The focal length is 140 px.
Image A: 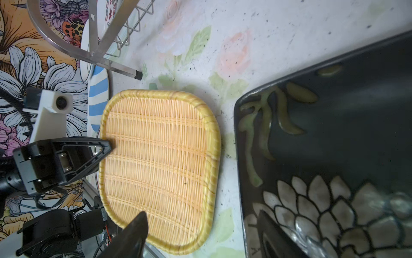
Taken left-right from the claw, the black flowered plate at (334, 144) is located 93 mm right.
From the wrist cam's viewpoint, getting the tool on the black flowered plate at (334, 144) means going up.
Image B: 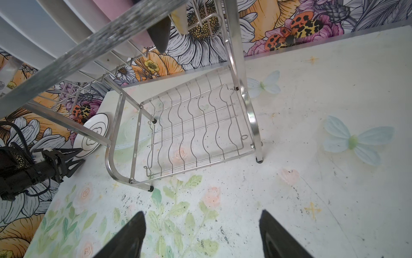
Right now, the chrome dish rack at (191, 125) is 368 mm from the gripper tips.
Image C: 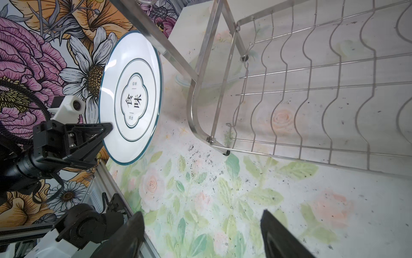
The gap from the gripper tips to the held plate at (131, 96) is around 225 mm.
